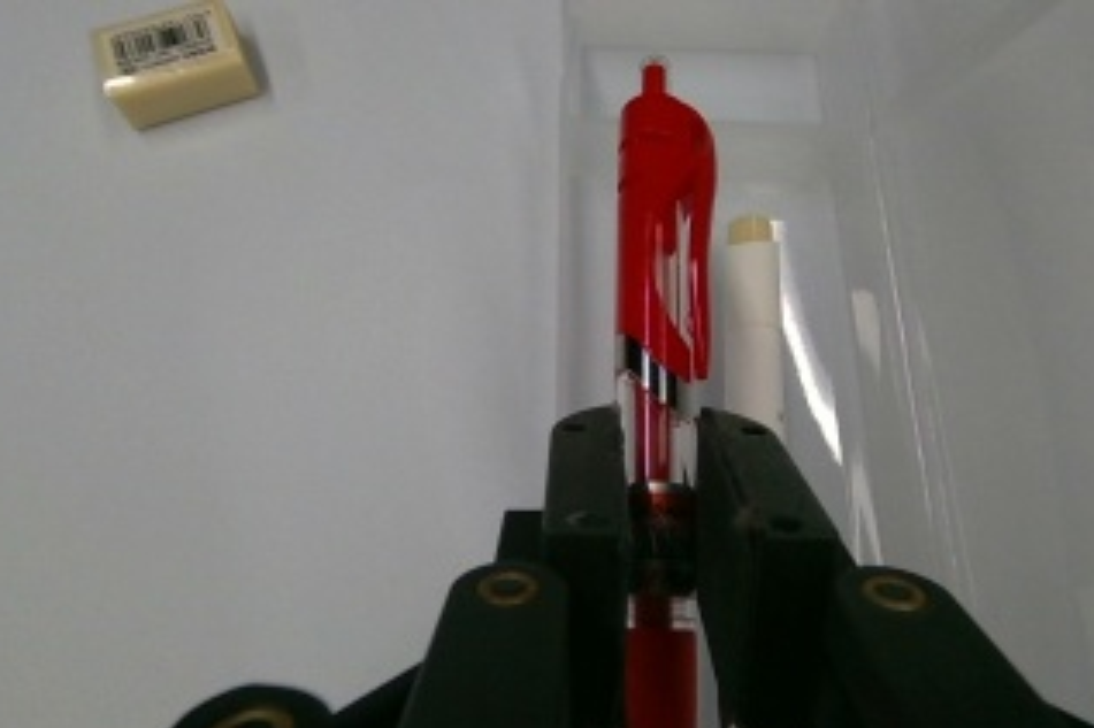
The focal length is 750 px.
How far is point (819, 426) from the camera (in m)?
0.168
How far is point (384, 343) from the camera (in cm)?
17.1
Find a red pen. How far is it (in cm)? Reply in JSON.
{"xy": [667, 146], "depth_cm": 10.5}
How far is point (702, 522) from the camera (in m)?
0.093
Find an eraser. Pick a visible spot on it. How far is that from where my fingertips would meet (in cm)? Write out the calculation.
Where the fingertips would meet: at (641, 457), depth ≈ 11.2 cm
Eraser: at (170, 56), depth ≈ 17.8 cm
Ahead = object depth - fingertip depth = 17.8 - 11.2 = 6.6 cm
Right of the fingertips ≈ -10.7 cm
Down from the fingertips ≈ -9.2 cm
Straight-line distance = √(ahead² + right² + down²) = √(6.6² + (-10.7)² + (-9.2)²) = 15.6 cm
